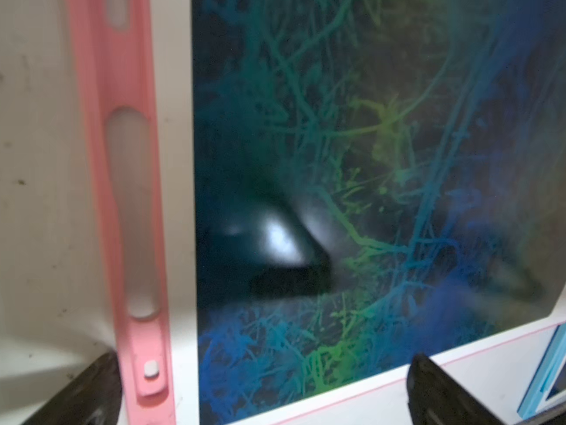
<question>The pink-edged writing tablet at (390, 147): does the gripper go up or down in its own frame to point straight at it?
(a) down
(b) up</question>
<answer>b</answer>
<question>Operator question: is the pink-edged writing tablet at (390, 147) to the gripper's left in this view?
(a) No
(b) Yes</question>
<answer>a</answer>
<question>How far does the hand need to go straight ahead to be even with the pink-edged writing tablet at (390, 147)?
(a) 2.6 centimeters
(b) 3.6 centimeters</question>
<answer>b</answer>
